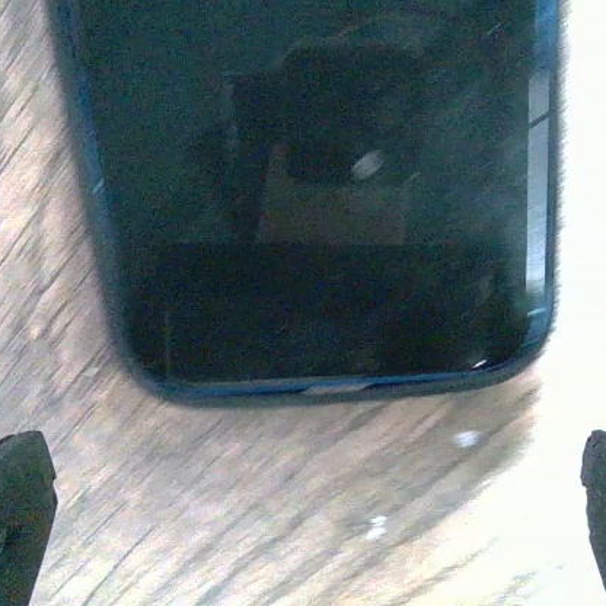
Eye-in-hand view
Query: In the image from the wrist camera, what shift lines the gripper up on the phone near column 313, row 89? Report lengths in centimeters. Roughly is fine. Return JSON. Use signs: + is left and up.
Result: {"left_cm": 0, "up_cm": 6}
